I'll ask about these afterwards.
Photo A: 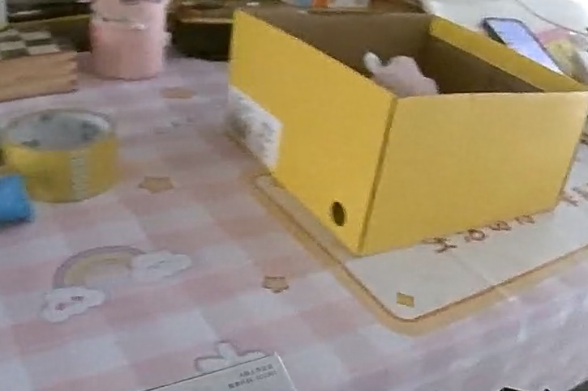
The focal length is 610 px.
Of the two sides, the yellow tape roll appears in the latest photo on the left.
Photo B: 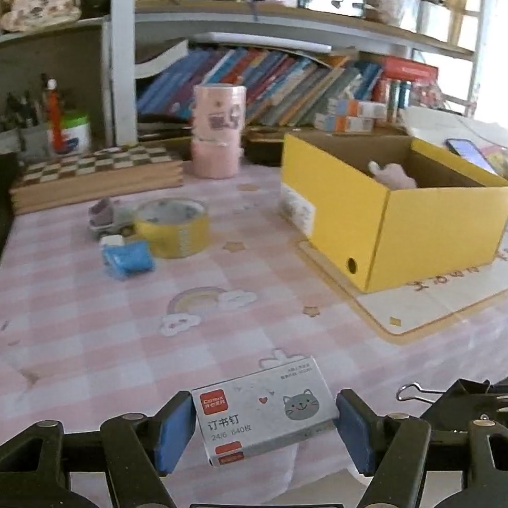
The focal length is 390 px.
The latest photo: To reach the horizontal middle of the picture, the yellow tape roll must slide right.
